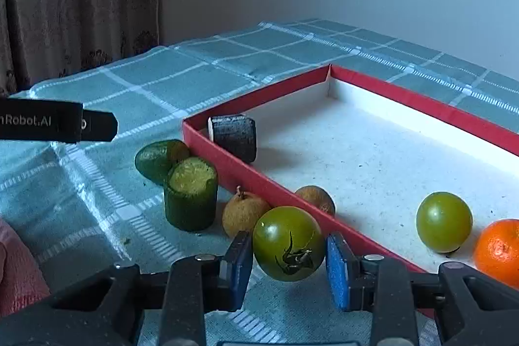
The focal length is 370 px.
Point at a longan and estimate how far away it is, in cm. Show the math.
Location: (244, 214)
Opposite edges: (227, 234), (255, 195)
Span in pixels = sqrt((255 - 227)**2 + (234 - 195)**2) = 48 px
Actual span ~ 2.7 cm
Distance from the camera = focal length * actual span / span in pixels = 370 * 2.7 / 48 = 20.8 cm
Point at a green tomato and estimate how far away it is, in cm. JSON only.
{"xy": [289, 241], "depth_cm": 13.2}
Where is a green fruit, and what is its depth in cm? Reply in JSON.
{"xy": [155, 160], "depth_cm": 23.1}
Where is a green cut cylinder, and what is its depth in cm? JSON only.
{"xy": [191, 194], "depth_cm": 19.7}
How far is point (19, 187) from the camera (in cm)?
21.8
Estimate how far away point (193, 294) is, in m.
0.07
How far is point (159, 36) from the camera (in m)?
1.09
